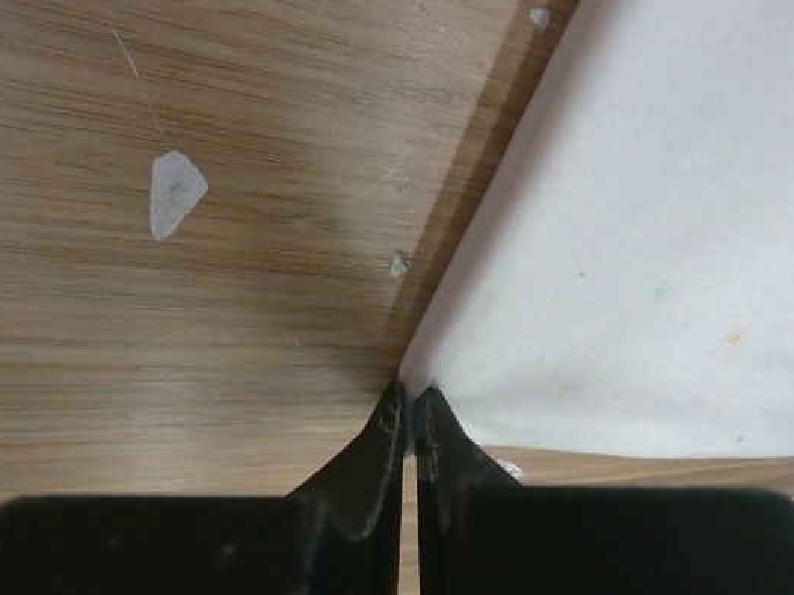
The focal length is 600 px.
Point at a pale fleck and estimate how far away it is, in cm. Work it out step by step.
Location: (174, 194)
Opposite edges: (178, 151), (178, 225)
Apparent span = 225 - 151 = 74 px
True span ~ 1.3 cm
Distance from the camera = focal length * true span / apparent span = 600 * 1.3 / 74 = 10.5 cm
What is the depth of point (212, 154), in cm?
9.9
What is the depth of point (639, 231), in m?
0.139
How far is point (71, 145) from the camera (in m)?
0.091
